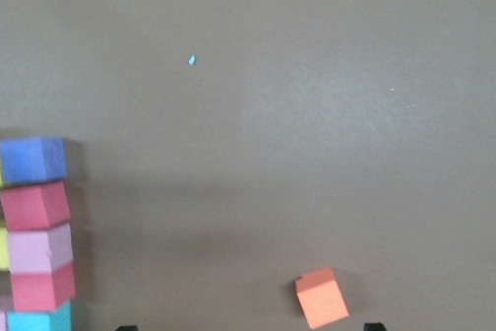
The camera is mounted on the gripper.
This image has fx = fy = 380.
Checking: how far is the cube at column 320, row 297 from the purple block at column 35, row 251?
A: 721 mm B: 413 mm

B: 413 mm

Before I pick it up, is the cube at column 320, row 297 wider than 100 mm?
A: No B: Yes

A: No

